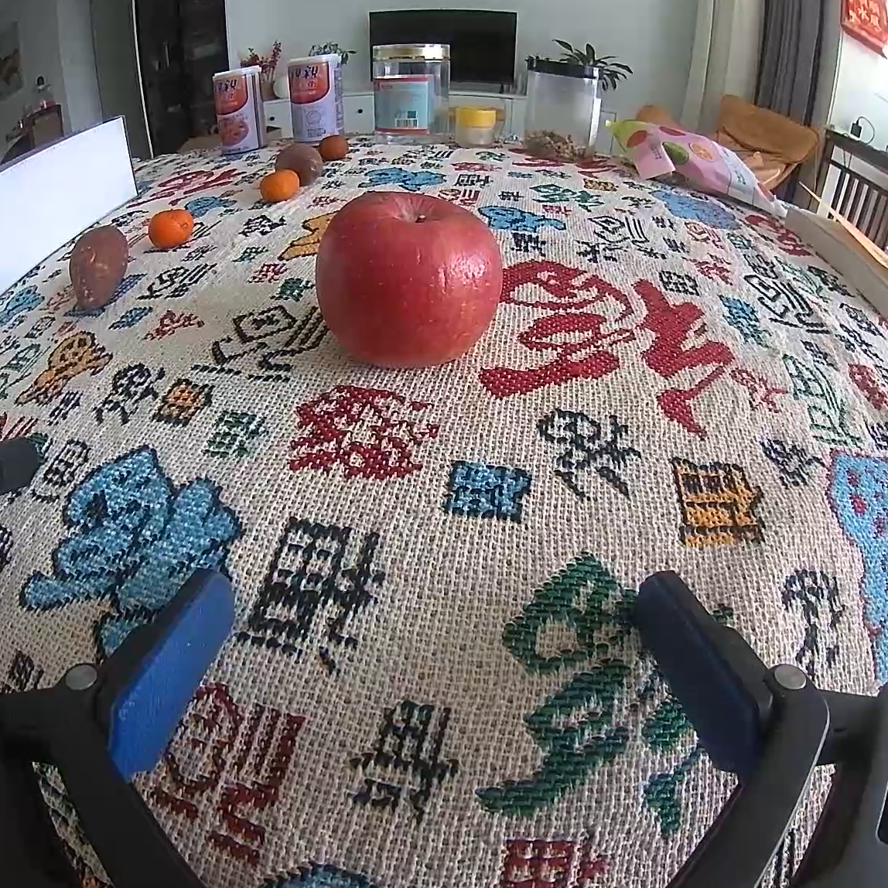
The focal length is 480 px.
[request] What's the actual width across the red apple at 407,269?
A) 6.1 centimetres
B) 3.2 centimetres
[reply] A
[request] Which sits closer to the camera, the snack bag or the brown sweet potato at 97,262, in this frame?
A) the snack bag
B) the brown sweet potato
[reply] B
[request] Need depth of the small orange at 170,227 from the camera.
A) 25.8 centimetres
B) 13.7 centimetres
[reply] A
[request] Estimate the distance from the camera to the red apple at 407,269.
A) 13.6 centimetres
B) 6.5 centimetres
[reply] A
